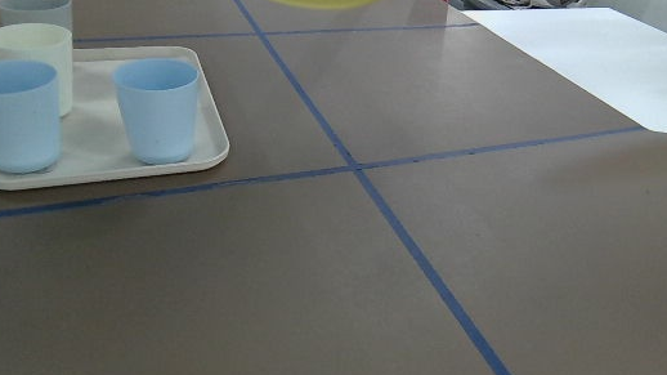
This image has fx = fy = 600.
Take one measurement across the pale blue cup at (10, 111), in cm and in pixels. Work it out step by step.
True span ≈ 10.4 cm
Endpoints: (7, 60), (14, 173)
Apparent span = √((14 − 7)² + (173 − 60)²) = 113 px
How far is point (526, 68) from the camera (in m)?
0.901
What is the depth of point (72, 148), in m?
0.582
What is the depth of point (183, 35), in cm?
87.9
